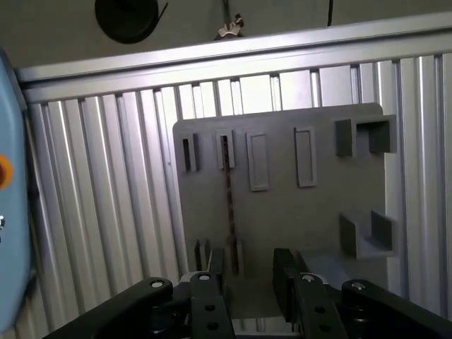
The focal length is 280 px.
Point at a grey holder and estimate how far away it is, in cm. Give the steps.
Position in the image: (358, 245)
Edges: (339, 236), (394, 233)
Span in the image = sqrt((394 - 339)^2 + (236 - 233)^2) = 55 px
Physical span ≈ 5.0 cm
Distance from the camera = focal length * physical span / span in the image = 280 * 5.0 / 55 = 25.5 cm
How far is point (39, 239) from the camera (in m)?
0.304
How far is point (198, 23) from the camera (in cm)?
103.0
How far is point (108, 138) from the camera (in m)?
0.289
